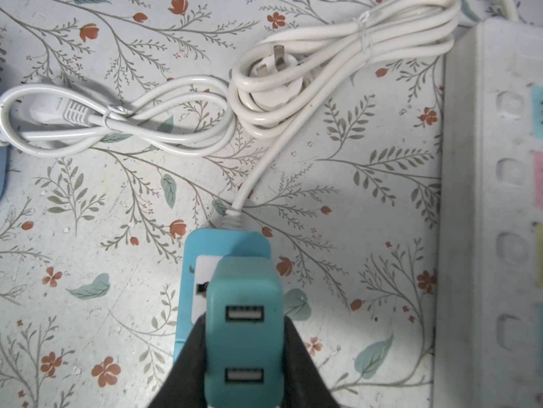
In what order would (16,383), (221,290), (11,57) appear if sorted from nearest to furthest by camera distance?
1. (221,290)
2. (16,383)
3. (11,57)

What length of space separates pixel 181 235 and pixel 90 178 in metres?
0.077

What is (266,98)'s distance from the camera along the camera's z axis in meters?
0.150

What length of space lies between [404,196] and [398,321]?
8.0 centimetres

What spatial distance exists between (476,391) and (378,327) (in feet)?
0.156

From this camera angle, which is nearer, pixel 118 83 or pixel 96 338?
pixel 96 338

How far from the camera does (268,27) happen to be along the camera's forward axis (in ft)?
0.602

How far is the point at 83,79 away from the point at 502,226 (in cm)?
29.5

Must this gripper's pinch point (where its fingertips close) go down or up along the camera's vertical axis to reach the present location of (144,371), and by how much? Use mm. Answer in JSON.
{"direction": "down", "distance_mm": 51}

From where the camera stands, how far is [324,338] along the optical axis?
15.6cm

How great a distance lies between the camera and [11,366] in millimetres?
128

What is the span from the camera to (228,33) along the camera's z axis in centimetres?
17.8

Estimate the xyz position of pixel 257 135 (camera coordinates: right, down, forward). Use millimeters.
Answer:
(-11, -46, 164)

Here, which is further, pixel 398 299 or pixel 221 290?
pixel 398 299

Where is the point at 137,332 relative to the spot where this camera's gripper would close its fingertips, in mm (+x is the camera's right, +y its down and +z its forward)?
(-75, 30, 46)

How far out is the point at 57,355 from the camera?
0.435 feet

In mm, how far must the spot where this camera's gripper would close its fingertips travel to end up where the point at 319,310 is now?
78

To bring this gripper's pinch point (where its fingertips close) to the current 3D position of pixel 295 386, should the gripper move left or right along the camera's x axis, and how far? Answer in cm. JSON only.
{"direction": "right", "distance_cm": 1.9}

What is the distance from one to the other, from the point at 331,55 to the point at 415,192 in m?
0.108

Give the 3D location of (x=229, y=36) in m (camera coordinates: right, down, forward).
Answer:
(-0.035, -0.126, 0.178)

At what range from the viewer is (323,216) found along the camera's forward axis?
6.58 inches

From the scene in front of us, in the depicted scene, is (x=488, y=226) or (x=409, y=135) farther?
(x=409, y=135)

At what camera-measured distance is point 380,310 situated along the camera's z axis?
163mm

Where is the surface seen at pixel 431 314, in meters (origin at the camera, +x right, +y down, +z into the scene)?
(0.105, 0.068, 0.167)

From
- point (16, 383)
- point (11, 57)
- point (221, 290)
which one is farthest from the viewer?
point (11, 57)

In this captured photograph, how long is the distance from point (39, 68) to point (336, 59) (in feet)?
0.733

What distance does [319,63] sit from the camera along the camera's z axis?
0.152m
